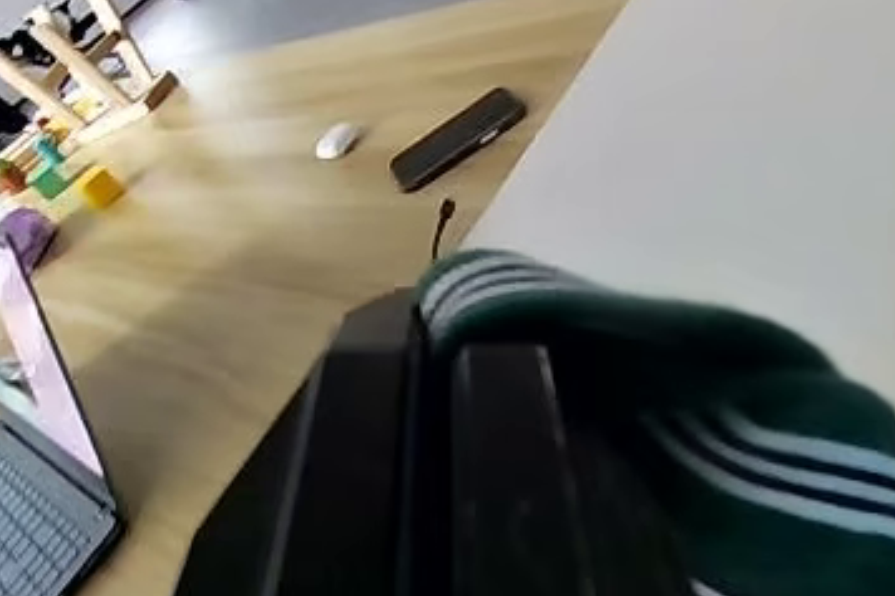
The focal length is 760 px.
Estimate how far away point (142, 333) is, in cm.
77.1
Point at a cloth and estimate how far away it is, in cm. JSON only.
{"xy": [778, 466], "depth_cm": 9.7}
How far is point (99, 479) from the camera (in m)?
0.598
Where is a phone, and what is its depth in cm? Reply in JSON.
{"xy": [471, 129], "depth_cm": 71.4}
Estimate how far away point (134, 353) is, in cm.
75.2
